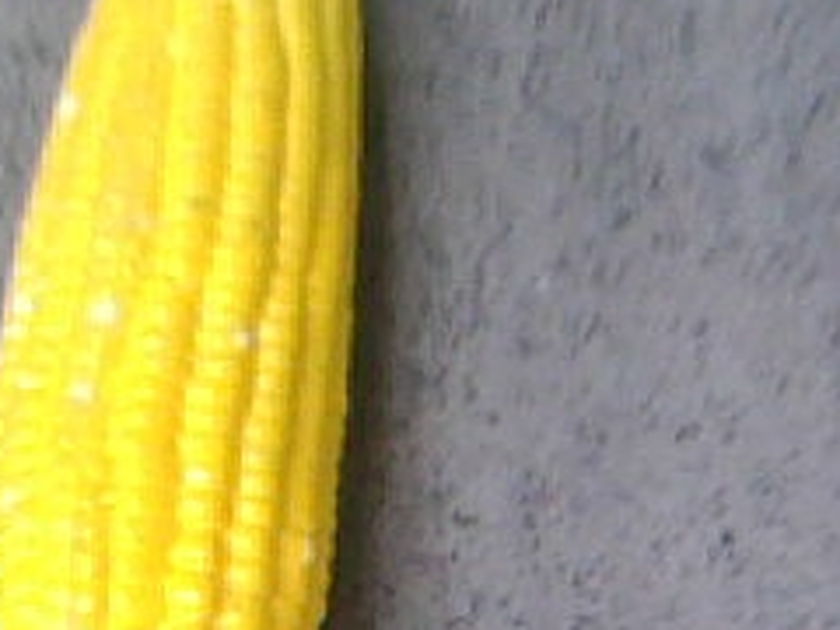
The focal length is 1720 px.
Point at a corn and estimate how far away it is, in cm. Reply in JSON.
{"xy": [145, 544], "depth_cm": 22.0}
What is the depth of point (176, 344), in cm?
23.1
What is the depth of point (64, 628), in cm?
21.6
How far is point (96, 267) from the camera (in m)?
0.237
